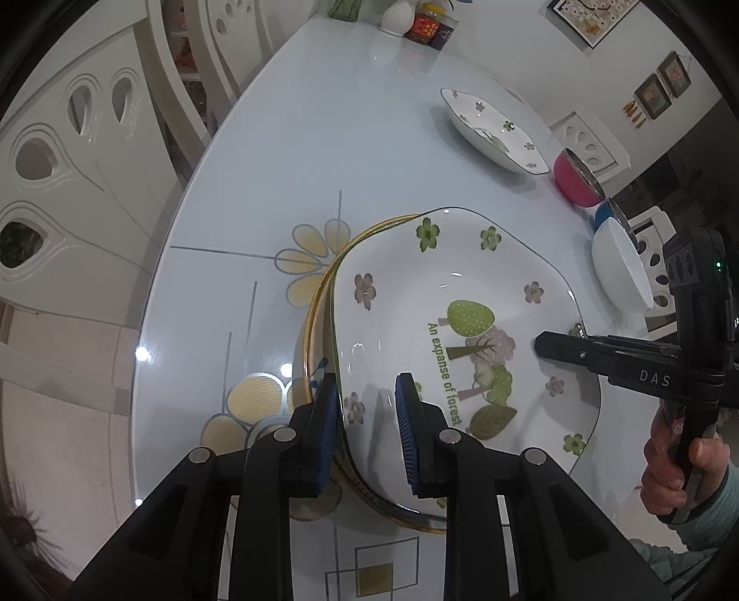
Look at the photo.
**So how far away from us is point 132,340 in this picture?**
0.209 m

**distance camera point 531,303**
0.188 m

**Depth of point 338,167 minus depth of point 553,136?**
-0.393 m

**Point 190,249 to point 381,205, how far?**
0.146 m

